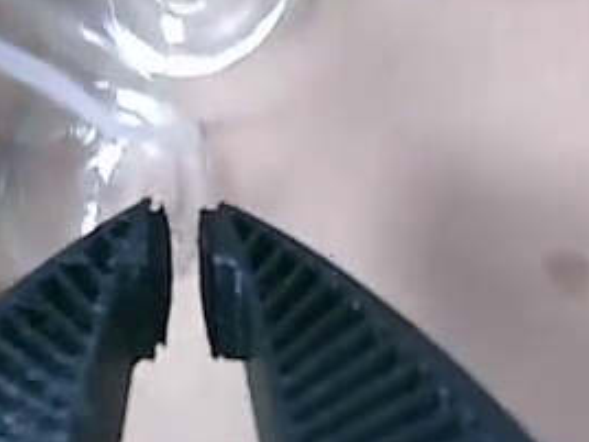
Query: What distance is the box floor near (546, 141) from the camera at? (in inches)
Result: Approx. 6.2 inches.
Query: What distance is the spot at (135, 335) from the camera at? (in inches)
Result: Approx. 4.7 inches.
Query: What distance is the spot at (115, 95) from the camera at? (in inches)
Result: Approx. 7.0 inches.
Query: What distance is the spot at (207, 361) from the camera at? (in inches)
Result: Approx. 6.7 inches.
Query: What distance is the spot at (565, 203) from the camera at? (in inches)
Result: Approx. 6.1 inches.
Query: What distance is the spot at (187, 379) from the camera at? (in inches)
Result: Approx. 6.8 inches.
